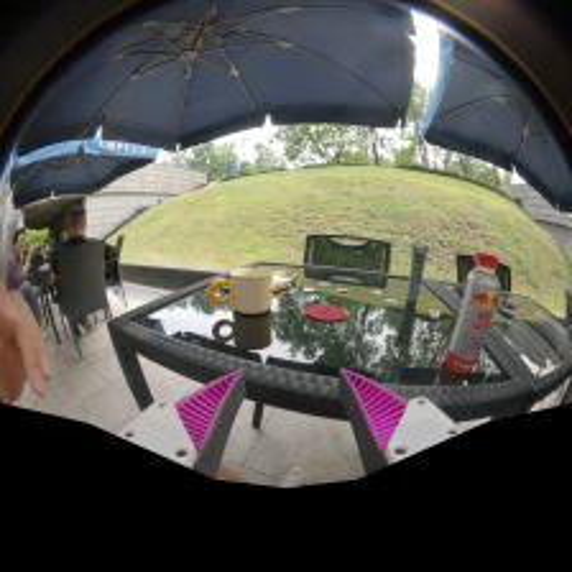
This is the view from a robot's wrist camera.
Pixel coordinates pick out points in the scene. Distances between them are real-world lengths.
- How far do you reckon the point at column 159, row 305 is from the point at column 399, row 330?
- 53.7 centimetres
- What depth does the camera see the white cup at?
- 44.6 centimetres
- What's the depth to the lawn at pixel column 333, row 210?
- 388.0 centimetres
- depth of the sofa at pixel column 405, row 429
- No sofa in view, so I can't say.
